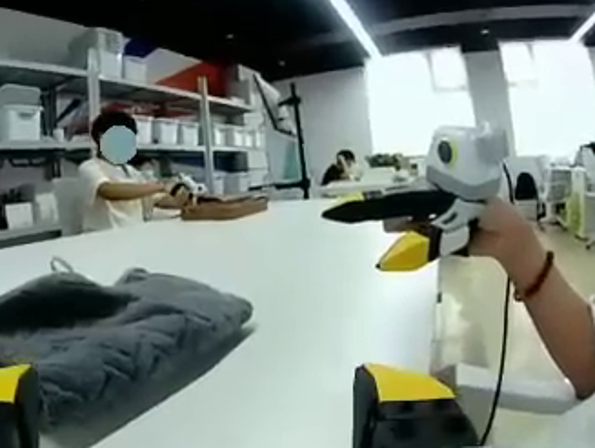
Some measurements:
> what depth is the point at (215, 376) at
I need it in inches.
12.2 in.
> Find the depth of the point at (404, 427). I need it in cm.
8.2 cm.
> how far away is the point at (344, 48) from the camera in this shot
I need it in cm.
534.4 cm.
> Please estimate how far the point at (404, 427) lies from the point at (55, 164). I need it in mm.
3520 mm.
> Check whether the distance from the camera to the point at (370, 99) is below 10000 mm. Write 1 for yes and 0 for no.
1
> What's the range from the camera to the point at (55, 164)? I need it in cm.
283.9 cm.
